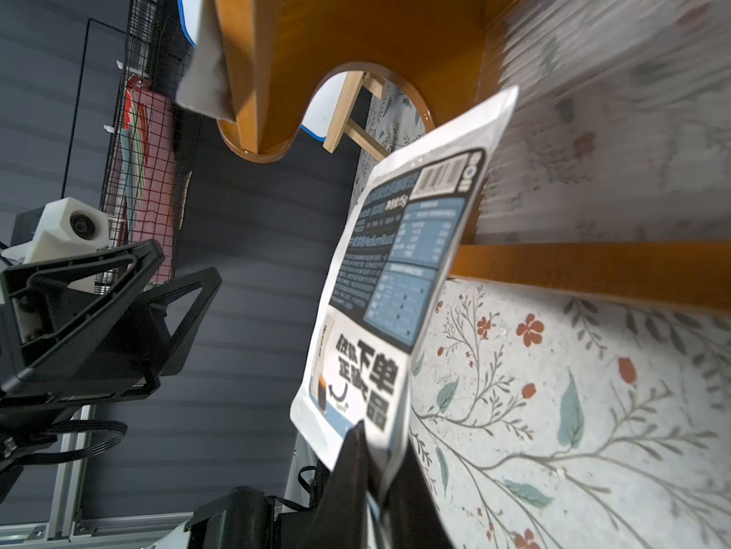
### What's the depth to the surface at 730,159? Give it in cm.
Approximately 9.7 centimetres.

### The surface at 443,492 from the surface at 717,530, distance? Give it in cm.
Approximately 14.2 centimetres.

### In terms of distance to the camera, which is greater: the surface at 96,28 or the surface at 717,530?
The surface at 96,28.

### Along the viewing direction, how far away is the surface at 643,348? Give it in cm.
Approximately 11.2 centimetres.

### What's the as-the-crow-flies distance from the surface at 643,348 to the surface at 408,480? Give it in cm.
Approximately 10.6 centimetres.

